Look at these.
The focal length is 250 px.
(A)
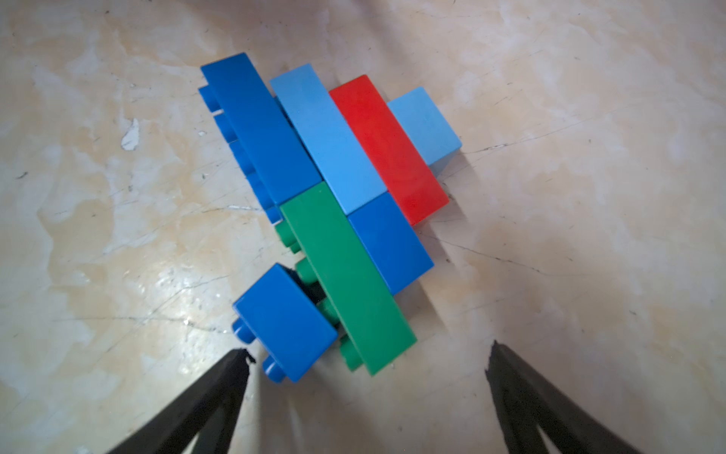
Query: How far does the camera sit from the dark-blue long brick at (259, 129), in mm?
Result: Looks like 102 mm.
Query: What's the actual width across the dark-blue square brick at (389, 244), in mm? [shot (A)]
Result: Best guess: 19 mm.
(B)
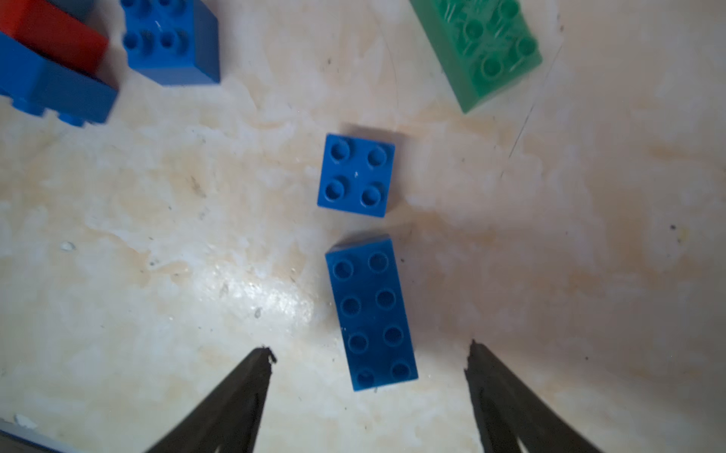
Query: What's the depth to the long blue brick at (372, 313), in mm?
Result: About 120 mm from the camera.
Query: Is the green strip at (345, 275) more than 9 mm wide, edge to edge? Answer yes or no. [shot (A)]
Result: Yes
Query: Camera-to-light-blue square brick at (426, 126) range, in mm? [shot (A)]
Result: Roughly 112 mm.
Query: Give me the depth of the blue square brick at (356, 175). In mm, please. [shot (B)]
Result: Close to 118 mm.
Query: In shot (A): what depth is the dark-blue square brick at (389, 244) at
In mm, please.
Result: Depth: 96 mm.
